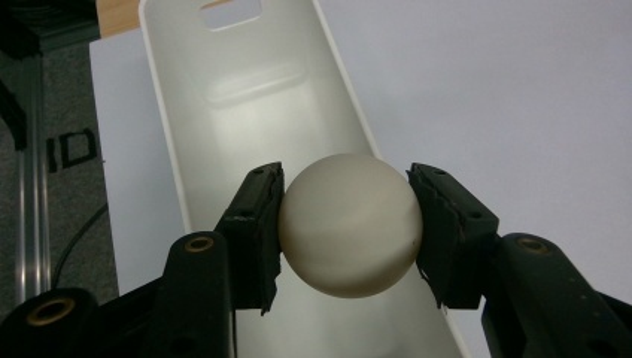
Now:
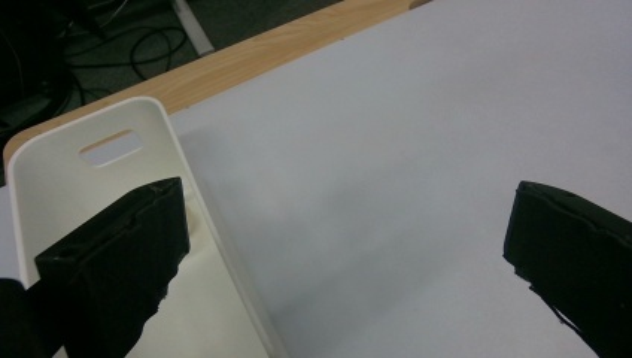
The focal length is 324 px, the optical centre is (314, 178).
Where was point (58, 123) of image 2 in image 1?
out of view
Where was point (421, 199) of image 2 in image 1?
[544, 136]
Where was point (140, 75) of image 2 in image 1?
out of view
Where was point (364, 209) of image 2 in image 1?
[478, 134]
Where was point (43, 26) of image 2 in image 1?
out of view
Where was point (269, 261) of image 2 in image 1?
hidden
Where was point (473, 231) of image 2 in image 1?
[595, 182]
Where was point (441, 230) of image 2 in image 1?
[560, 174]
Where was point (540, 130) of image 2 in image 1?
out of view
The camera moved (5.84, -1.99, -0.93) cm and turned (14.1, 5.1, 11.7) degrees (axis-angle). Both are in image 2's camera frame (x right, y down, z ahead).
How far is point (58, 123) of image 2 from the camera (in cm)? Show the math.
Same point in image 1: out of view, so can't triangulate
Depth by eye: about 37.0 cm
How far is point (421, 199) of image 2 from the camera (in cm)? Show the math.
Same point in image 1: (544, 136)
Lens distortion: small
With the camera's turn undone = (544, 136) rotated by (-14.1, -5.1, -11.7) degrees = (495, 176)
Disparity in x = 495 - 421 = 74 px
Pixels from centre = 495 - 314 = 181 px
Depth = (focal length * move right - pixels from centre * move ahead) / disparity = (324 * 5.84 - 181 * (-0.93)) / 74 = (1892.16 - (-168.33)) / 74 = 2060.49 / 74 = 27.8 cm
